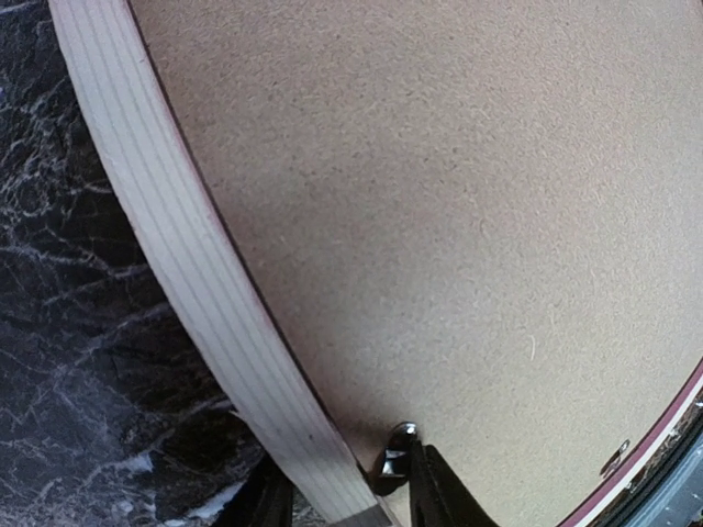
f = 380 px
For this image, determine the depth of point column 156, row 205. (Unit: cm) 6.5 centimeters
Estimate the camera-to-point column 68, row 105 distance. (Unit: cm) 6.4 centimeters
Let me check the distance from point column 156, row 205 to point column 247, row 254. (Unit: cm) 2.1 centimeters
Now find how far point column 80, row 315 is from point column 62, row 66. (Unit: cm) 5.9 centimeters
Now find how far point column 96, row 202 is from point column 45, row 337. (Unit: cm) 3.6 centimeters
